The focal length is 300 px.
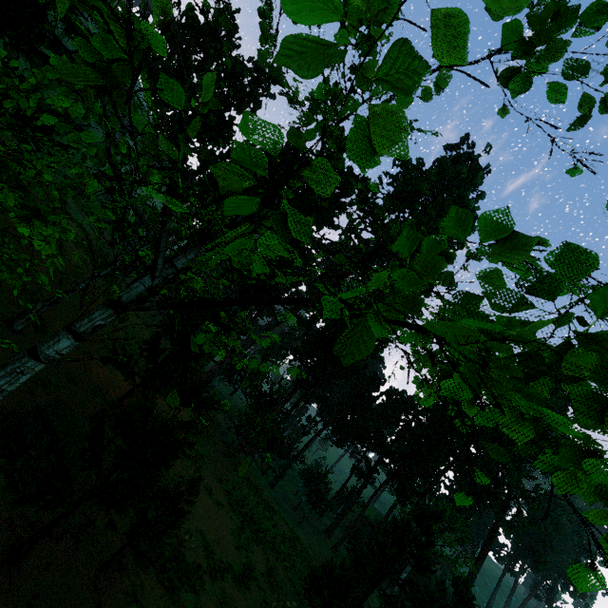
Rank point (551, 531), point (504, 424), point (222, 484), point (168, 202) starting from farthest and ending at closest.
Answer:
1. point (551, 531)
2. point (222, 484)
3. point (504, 424)
4. point (168, 202)

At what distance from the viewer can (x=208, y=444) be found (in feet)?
87.0

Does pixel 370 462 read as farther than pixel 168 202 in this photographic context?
Yes

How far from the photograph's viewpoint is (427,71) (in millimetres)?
951

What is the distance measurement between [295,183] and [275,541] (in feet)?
97.8

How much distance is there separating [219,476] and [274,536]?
6.77 m

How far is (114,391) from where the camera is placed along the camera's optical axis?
65.1 ft

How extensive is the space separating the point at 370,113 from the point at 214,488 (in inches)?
1057

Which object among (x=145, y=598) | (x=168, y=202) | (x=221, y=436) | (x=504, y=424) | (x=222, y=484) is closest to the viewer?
(x=168, y=202)

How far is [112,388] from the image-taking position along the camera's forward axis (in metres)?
20.0

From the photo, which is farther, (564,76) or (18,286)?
(18,286)

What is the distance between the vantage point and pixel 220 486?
2409cm

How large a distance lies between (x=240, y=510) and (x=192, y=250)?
2555 centimetres

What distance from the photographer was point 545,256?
1802 millimetres

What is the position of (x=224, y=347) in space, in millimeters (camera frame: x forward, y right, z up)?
(53281, -13903, -7576)

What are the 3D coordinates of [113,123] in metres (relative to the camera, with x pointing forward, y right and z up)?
(5.02, -3.15, 2.97)

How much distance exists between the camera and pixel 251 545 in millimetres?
20672

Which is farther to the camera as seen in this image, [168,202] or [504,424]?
[504,424]

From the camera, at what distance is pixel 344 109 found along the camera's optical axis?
13.7 ft

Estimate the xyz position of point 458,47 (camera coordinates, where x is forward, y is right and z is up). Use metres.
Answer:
(0.85, 0.43, 0.72)

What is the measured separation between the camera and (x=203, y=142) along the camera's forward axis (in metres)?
43.2

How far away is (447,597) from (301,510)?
3760 centimetres

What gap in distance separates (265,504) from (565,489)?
31.5 metres
